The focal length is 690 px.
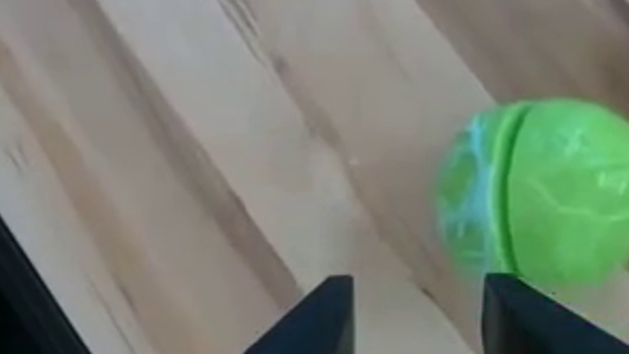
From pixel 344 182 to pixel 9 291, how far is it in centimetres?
15.1

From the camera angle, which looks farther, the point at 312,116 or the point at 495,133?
the point at 312,116

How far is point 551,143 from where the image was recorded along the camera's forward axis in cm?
15.3

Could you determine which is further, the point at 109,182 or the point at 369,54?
the point at 109,182

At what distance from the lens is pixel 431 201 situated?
0.686ft

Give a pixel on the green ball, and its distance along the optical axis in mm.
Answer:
(551, 188), 150 mm

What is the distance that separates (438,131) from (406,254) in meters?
0.040

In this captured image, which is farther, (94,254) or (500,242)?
(94,254)

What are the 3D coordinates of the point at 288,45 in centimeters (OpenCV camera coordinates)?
(-0.8, -4.2, 22.3)

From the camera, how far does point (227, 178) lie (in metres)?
0.238

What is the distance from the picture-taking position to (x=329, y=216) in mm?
224

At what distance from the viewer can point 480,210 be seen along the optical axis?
6.23 inches

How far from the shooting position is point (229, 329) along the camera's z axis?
0.802ft

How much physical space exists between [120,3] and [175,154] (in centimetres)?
5.6

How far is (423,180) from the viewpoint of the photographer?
0.687 ft

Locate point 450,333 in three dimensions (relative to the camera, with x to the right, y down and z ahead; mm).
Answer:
(42, 49, 211)

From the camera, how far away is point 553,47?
0.622 feet

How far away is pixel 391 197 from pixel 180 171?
0.078 m
